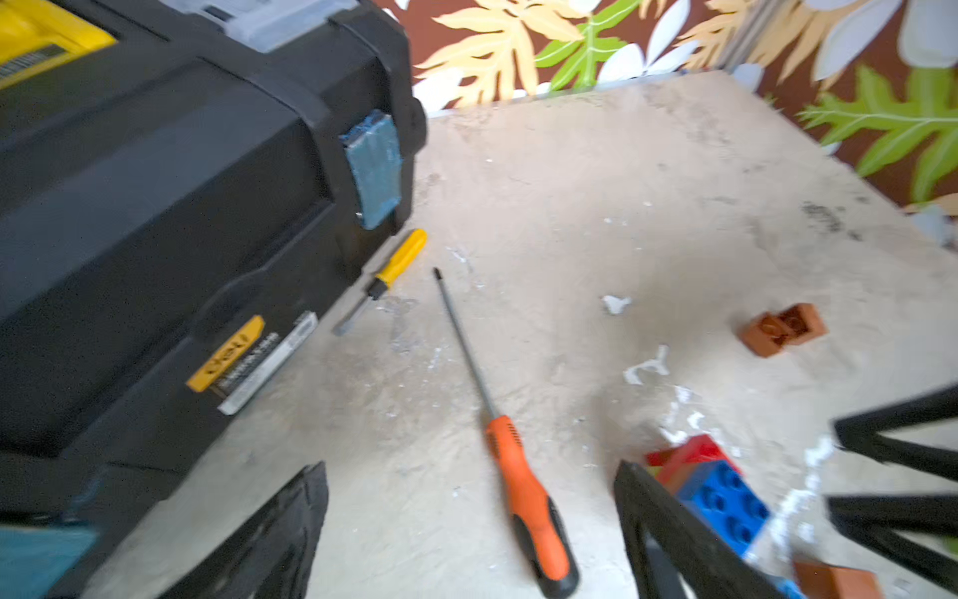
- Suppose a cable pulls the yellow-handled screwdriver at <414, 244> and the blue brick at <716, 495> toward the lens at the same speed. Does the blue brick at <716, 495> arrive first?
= yes
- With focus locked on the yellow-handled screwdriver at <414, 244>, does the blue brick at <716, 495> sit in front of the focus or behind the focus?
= in front of the focus
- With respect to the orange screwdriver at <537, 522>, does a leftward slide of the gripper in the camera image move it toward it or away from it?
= away from it
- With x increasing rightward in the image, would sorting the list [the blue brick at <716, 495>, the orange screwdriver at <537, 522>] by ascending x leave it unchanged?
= no
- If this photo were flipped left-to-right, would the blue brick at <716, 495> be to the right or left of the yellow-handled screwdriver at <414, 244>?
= left
